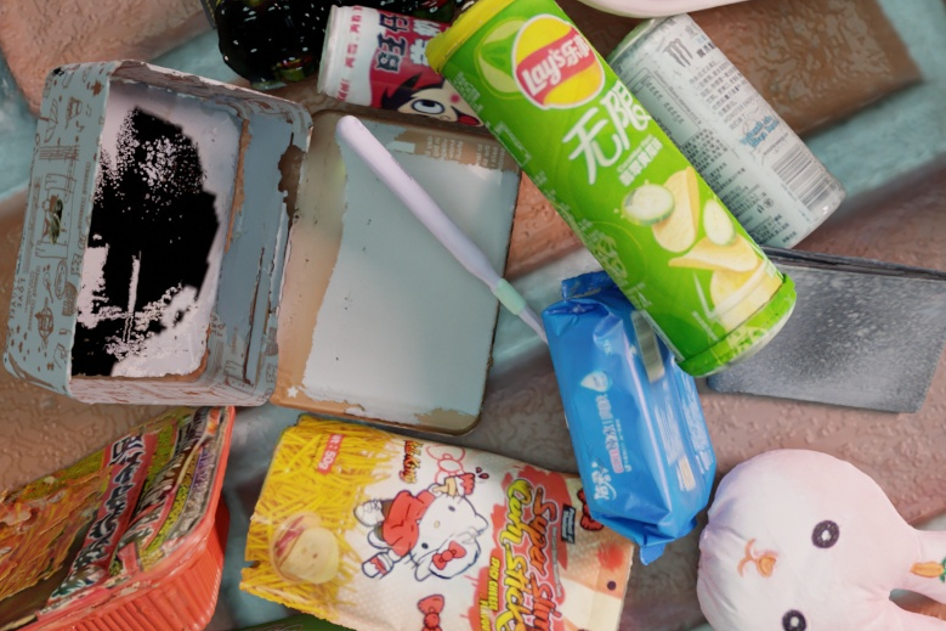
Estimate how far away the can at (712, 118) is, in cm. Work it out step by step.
Edges: (635, 27), (815, 230)
True size ~ 15.1 cm
Size in the image = sqrt((815 - 635)**2 + (230 - 27)**2) = 271 px
Focal length ~ 1110 px
Distance = focal length * true size / size in the image = 1110 * 15.1 / 271 = 61.8 cm
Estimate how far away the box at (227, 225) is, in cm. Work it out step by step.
Edges: (21, 234), (498, 310)
True size ~ 27.3 cm
Size in the image = sqrt((498 - 21)**2 + (310 - 234)**2) = 483 px
Distance = focal length * true size / size in the image = 1110 * 27.3 / 483 = 62.7 cm
